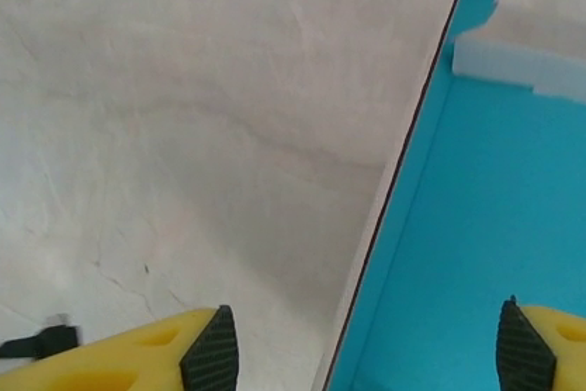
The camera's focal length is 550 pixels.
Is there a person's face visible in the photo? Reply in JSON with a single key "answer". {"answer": "no"}
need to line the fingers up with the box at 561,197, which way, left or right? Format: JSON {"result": "right"}
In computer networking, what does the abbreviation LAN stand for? Local area network
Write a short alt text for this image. Yellow gripper fingers with black tips over a pale veined surface and a blue tray-like object.
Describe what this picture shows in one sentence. A gripper with yellow fingers and black ridged tips is held above a pale, marble-like surface beside something flat and bright blue with a raised edge, with a whitish object lying at the top right.
